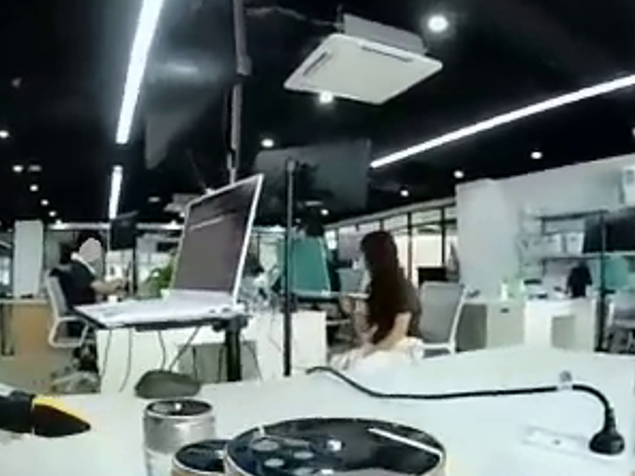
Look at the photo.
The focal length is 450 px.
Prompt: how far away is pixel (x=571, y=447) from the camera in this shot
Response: 35.2 cm

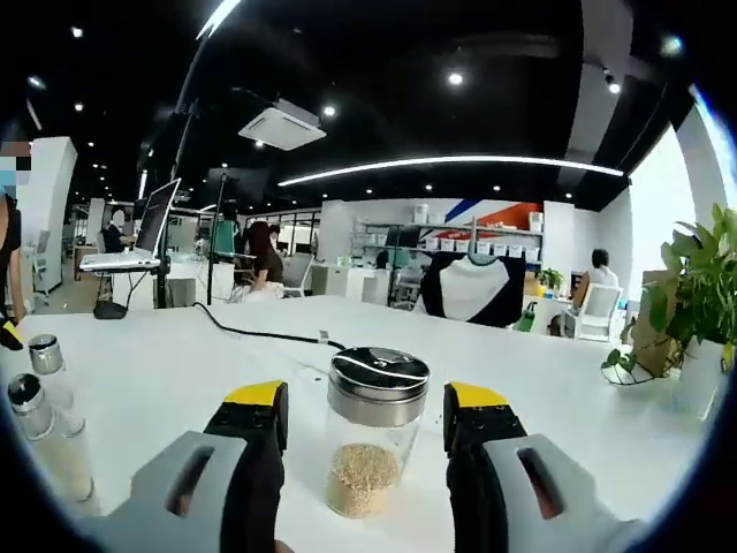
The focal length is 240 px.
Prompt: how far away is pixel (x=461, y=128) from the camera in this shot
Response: 279.4 cm

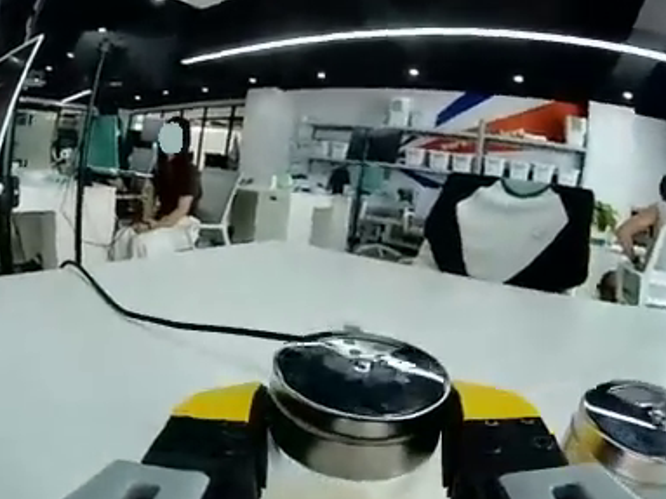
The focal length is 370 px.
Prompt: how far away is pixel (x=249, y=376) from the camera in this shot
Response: 30.7 cm

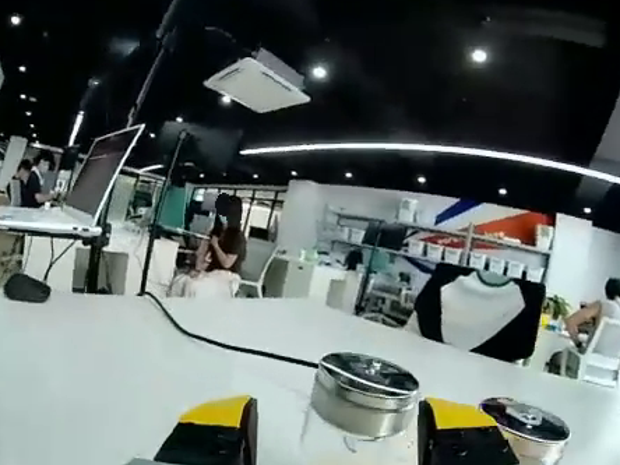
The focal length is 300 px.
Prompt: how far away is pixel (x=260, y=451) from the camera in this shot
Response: 19.5 cm

